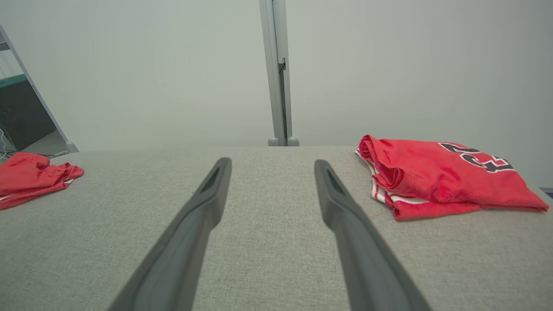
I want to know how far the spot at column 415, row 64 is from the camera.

Roughly 21.7 in.

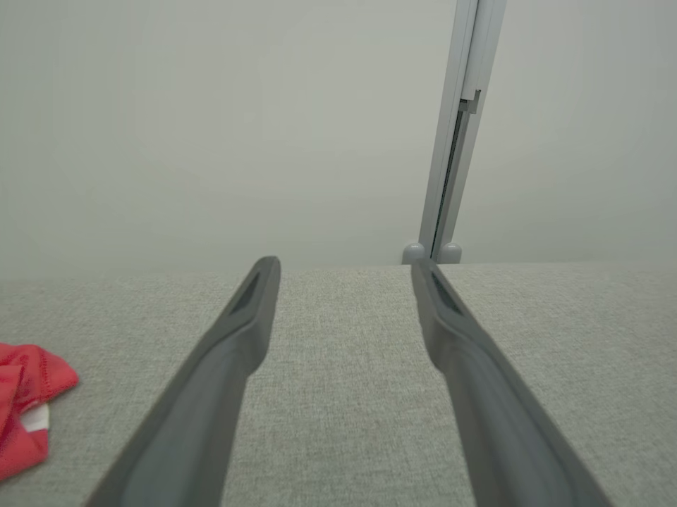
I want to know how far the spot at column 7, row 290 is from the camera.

Roughly 11.2 in.

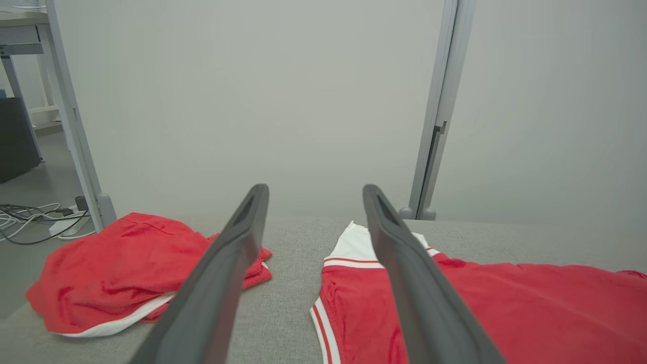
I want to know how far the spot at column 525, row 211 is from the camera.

Roughly 29.0 in.

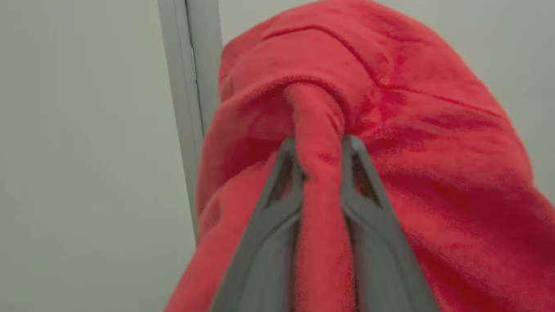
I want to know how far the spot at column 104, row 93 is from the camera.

Roughly 18.3 in.

